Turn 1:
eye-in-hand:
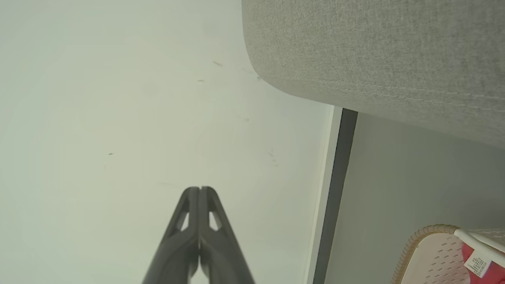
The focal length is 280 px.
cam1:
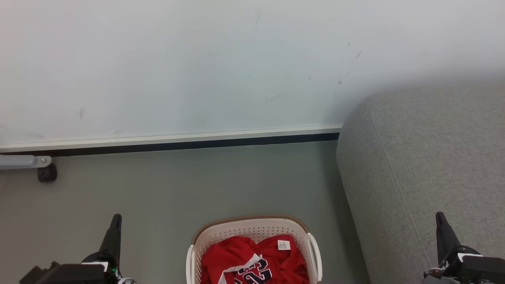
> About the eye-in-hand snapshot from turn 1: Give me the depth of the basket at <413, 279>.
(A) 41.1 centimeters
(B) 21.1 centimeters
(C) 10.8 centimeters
(A)
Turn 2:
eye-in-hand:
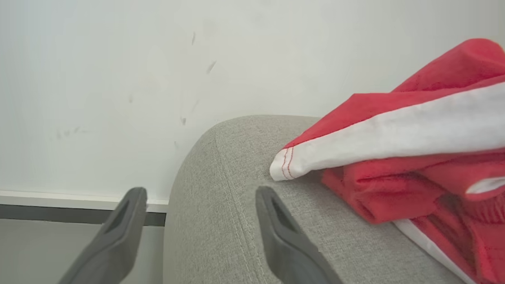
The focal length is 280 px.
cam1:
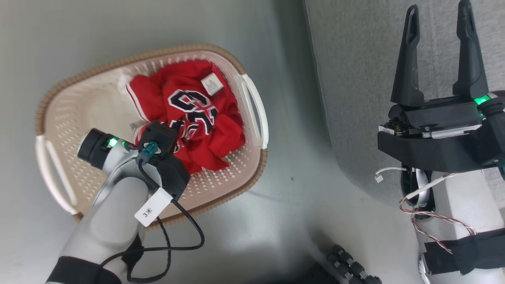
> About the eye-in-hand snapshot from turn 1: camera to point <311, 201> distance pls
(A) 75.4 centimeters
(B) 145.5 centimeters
(A)
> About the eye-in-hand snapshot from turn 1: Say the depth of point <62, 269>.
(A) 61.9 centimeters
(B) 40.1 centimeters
(A)
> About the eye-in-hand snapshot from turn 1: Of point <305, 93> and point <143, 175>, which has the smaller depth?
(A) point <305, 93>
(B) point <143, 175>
(A)
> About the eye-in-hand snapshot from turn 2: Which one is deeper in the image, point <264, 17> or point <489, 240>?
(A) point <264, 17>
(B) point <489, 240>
(A)
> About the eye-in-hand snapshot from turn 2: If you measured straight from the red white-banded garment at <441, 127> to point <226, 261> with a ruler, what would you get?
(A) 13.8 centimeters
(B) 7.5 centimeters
(A)
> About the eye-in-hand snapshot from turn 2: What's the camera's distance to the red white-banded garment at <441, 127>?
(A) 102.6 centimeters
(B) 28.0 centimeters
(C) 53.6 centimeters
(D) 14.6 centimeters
(D)
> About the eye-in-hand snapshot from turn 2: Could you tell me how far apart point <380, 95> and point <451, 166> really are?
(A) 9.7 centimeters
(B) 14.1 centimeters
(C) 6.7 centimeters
(C)
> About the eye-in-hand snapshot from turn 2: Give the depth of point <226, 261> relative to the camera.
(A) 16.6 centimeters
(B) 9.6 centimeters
(A)
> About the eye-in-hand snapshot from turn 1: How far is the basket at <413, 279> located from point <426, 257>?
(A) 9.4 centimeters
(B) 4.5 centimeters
(B)
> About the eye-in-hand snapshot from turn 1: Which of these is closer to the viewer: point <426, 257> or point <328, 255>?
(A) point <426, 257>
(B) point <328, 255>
(A)
